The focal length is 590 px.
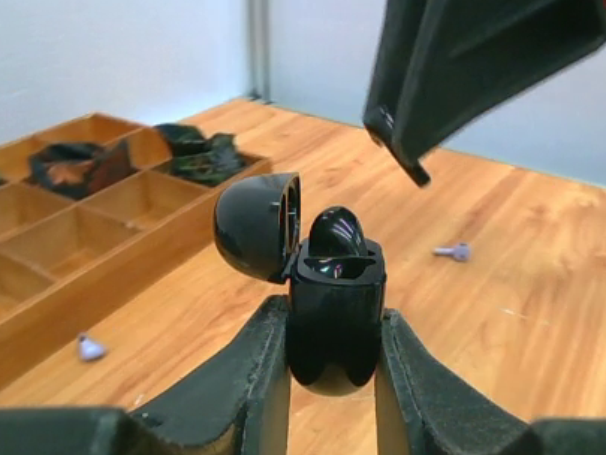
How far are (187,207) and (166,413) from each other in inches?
17.68

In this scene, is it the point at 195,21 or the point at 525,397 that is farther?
the point at 195,21

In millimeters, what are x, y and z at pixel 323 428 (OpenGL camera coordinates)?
(13, -127, -364)

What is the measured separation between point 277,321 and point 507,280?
0.422m

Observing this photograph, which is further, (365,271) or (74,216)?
(74,216)

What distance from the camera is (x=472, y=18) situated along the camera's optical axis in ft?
0.596

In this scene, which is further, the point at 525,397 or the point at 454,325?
the point at 454,325

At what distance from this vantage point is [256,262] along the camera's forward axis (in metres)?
0.119

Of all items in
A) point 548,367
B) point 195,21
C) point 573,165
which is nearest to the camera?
point 548,367

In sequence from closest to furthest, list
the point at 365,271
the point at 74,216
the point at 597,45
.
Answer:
the point at 365,271, the point at 597,45, the point at 74,216

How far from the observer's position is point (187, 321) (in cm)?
45.9

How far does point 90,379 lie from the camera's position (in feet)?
1.326

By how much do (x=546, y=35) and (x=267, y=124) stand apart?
0.661 m

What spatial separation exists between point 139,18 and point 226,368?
0.766 meters

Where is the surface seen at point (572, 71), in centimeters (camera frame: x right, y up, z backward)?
(33.9, 19.7, -71.9)

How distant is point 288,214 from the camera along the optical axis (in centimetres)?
12.5

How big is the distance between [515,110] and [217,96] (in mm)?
457

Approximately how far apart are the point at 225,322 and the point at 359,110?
0.556m

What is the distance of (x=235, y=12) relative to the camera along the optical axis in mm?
923

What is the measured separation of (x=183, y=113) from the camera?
2.927ft

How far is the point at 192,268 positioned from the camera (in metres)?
0.520

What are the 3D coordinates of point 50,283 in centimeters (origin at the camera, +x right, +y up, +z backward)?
(-18.0, -4.0, -42.5)

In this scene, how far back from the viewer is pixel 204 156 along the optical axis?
574 millimetres
